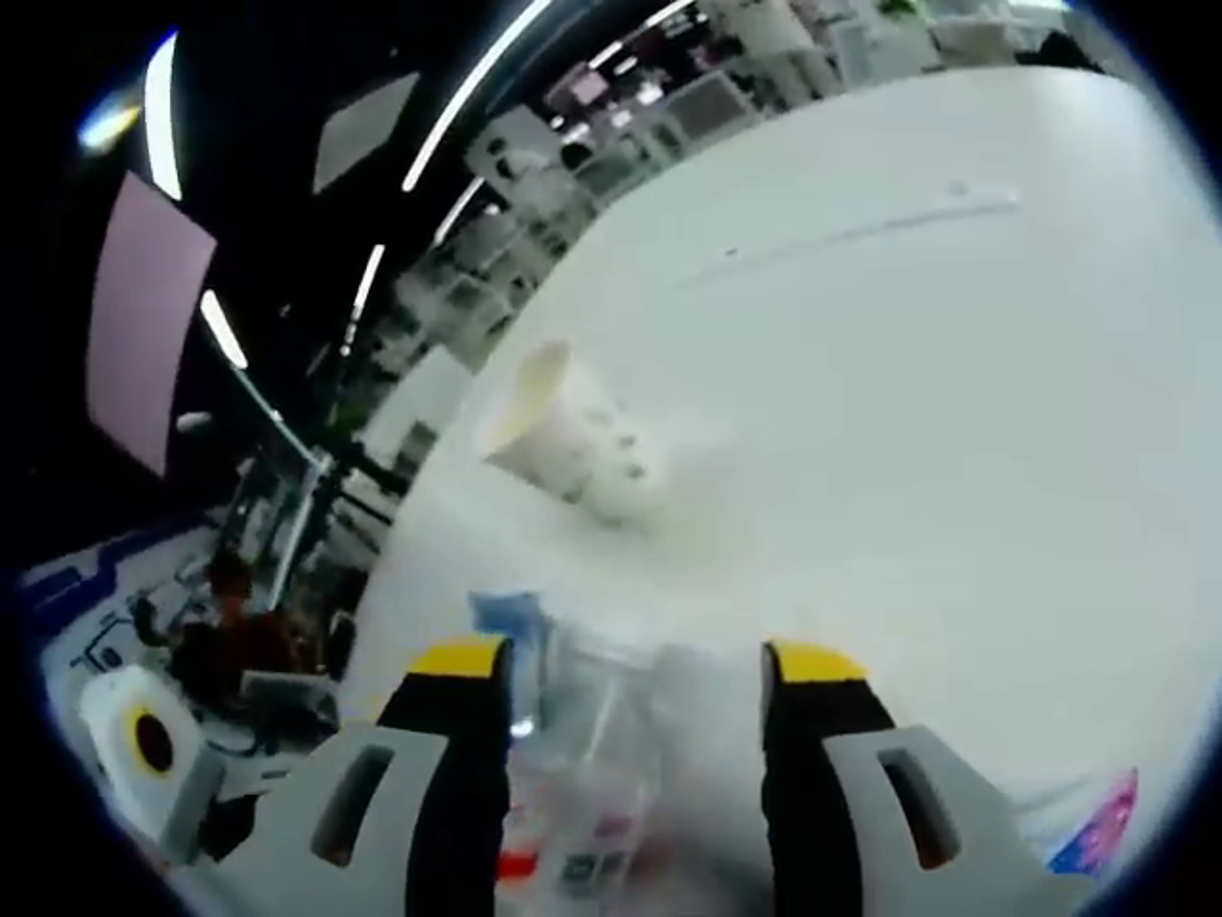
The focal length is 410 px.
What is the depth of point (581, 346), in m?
0.402
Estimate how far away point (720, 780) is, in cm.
10.7
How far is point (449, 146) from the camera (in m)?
3.228
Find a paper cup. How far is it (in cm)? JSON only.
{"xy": [558, 434], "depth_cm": 16.2}
